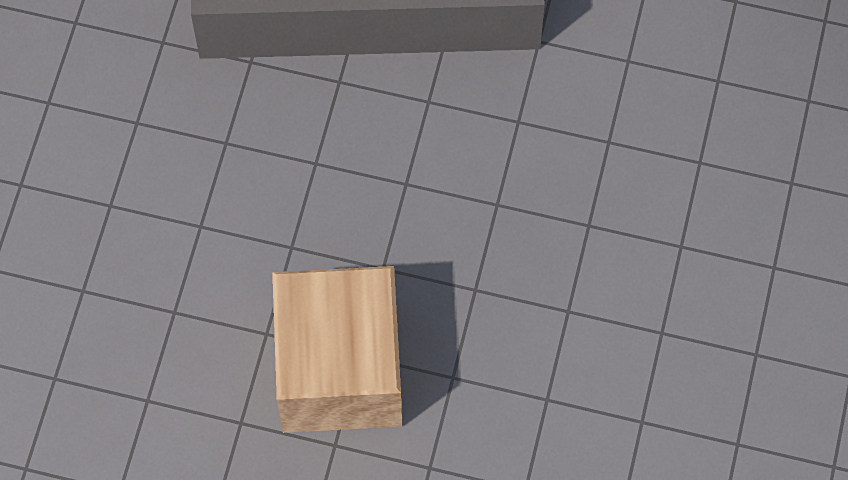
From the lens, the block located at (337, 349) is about 64.0 cm away.
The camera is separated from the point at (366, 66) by 70.6 cm.
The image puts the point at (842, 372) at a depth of 67.1 cm.
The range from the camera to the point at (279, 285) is 64.7 cm.
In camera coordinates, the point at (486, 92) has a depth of 70.3 cm.
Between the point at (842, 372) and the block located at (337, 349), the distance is 14.4 cm.
